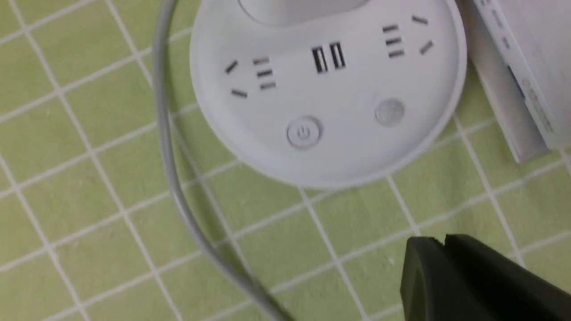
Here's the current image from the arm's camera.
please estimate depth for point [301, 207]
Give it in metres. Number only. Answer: 0.227
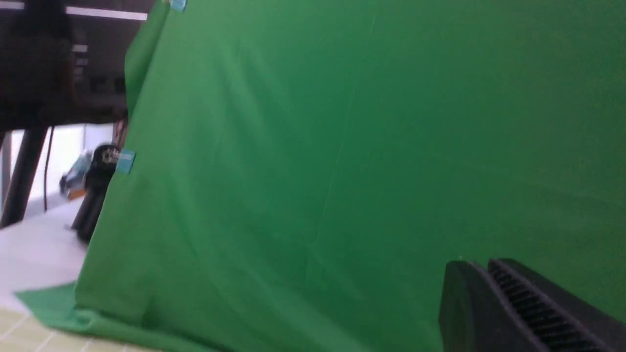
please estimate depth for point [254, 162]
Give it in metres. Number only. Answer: 0.703
